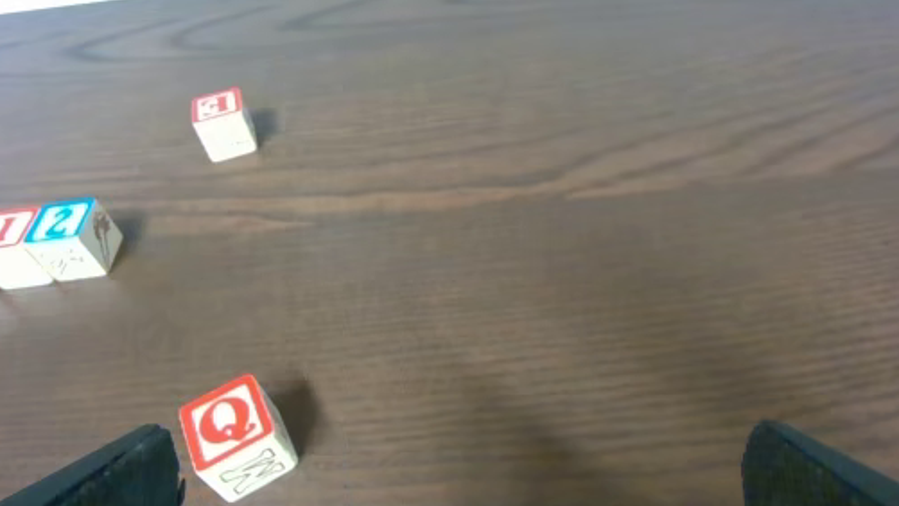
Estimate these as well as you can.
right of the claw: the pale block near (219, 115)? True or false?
False.

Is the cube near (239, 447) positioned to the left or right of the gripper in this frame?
Left.

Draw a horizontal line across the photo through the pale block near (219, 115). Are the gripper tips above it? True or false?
False.

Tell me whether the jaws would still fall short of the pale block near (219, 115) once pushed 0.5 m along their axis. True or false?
False.

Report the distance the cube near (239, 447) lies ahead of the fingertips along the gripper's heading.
87 mm.

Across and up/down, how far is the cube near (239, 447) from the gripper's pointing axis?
76 mm to the left and 76 mm down.

